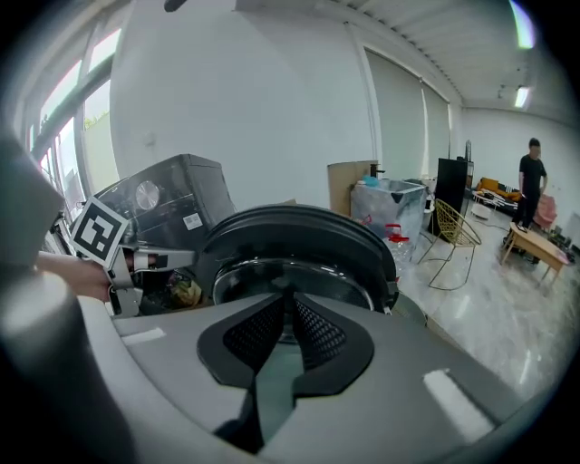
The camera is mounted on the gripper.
[request] Okay, how far behind pixel (210, 127) does pixel (393, 149) sit? Use a full sentence.
[reply] Along the optical axis, pixel (393, 149) is offset behind pixel (210, 127) by 64.9 cm.
[request] Okay, how far behind pixel (398, 311) does pixel (372, 194) sit? Use a full sentence.
[reply] Along the optical axis, pixel (372, 194) is offset behind pixel (398, 311) by 46.6 cm.
[request] Okay, how far behind pixel (208, 183) does pixel (257, 191) sit? Use a full sentence.
[reply] Along the optical axis, pixel (257, 191) is offset behind pixel (208, 183) by 61.8 cm.
[request] Looking at this photo, what's the depth of pixel (376, 182)? Use a full sentence.
[reply] Pixel (376, 182) is at a depth of 105.2 cm.
[request] Calculate the distance from pixel (376, 182) to pixel (398, 311). Use a full sentence.
[reply] distance from pixel (376, 182) to pixel (398, 311) is roughly 100.0 cm
[request] In the actual world, pixel (208, 183) is how far from pixel (210, 127)? Use a full sentence.
[reply] The real-world distance between pixel (208, 183) and pixel (210, 127) is approximately 71.4 cm.
